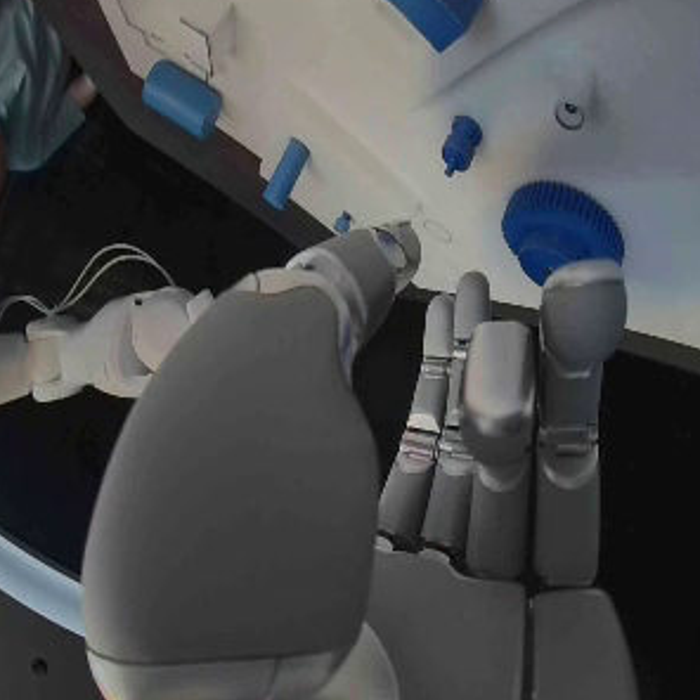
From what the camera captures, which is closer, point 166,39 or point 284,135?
point 166,39

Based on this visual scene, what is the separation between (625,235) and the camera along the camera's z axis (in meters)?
0.107

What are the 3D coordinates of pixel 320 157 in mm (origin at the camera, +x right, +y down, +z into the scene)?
(-20, -104, 203)

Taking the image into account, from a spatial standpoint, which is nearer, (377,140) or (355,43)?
(355,43)

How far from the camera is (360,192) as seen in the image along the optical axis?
21.7 cm

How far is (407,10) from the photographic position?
62mm

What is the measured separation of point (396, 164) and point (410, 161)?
12 millimetres

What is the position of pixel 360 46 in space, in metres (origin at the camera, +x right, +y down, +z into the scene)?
(0.004, -0.098, 0.108)

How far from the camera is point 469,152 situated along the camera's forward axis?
4.71 inches

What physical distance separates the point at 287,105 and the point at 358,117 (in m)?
0.054

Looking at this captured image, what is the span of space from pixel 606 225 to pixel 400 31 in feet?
0.336

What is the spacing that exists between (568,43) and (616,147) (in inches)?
1.41

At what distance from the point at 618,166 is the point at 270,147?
0.237 meters

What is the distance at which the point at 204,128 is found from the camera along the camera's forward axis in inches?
8.48

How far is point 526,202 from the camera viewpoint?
0.421ft

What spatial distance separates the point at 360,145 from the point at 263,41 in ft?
0.245

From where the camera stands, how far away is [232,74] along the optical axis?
0.176 metres

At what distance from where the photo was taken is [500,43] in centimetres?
7.2

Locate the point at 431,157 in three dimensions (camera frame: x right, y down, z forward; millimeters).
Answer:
(43, -82, 156)

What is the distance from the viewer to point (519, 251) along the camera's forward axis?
153mm

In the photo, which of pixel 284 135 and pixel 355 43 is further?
pixel 284 135
